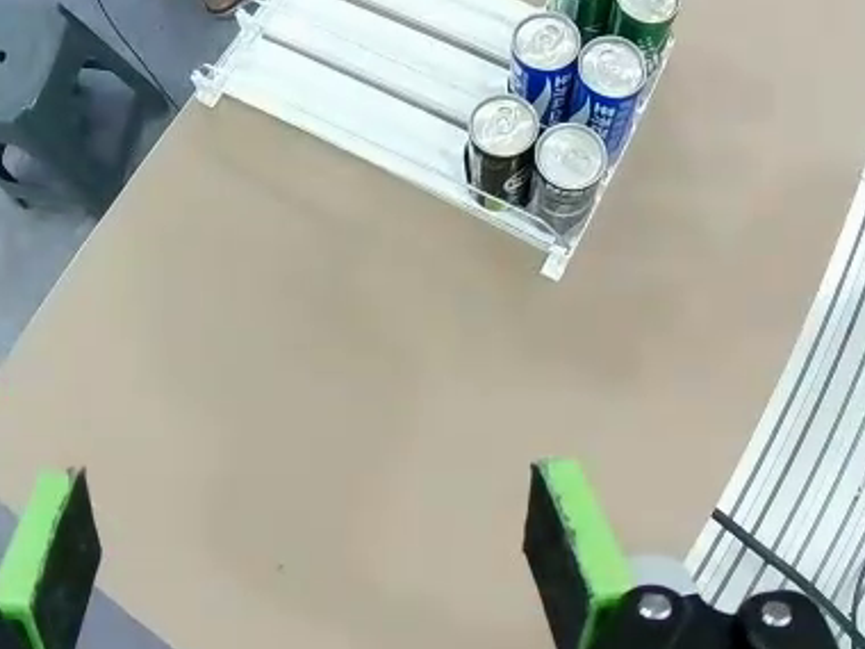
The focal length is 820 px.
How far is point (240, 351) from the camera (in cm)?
69.2
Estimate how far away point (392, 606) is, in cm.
59.8
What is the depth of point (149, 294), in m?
0.72
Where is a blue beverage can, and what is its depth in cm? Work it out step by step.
Position in the image: (545, 42)
Edges: (512, 64), (578, 71)
Span in pixels = √((578 − 512)² + (71 − 64)²) = 66 px
True span ≈ 5.0 cm
Depth = focal length × true span ÷ span in pixels = 820 × 5.0 ÷ 66 = 62.1 cm
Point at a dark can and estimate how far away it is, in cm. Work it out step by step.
Position in the image: (504, 126)
Edges: (468, 147), (531, 156)
Span in pixels = √((531 − 468)² + (156 − 147)²) = 64 px
True span ≈ 4.7 cm
Depth = focal length × true span ÷ span in pixels = 820 × 4.7 ÷ 64 = 60.2 cm
